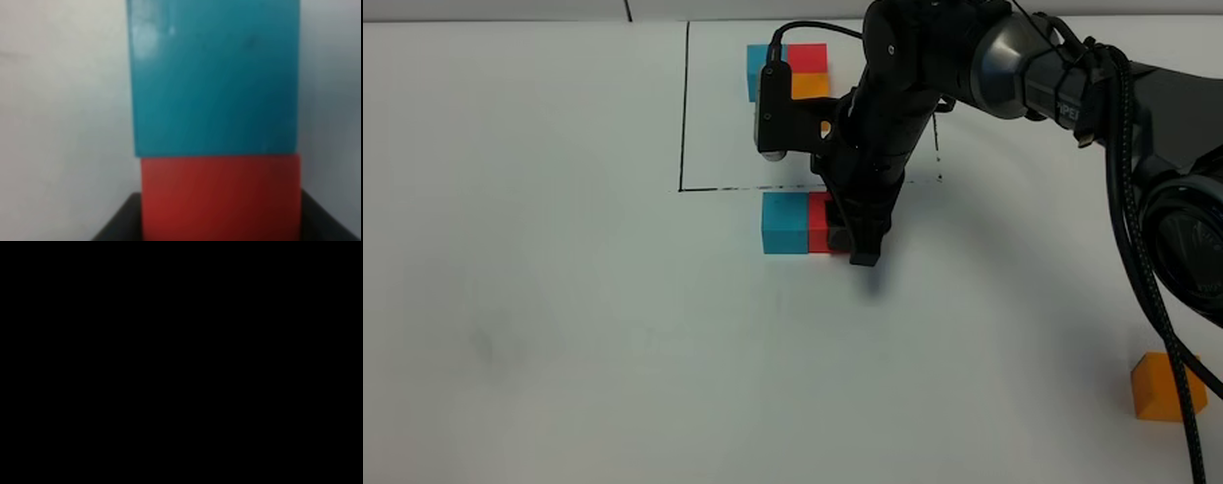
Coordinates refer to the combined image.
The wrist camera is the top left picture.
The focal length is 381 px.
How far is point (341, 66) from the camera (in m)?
0.13
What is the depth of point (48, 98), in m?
0.12
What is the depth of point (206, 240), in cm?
10.3
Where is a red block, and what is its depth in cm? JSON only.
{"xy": [221, 208], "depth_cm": 10.2}
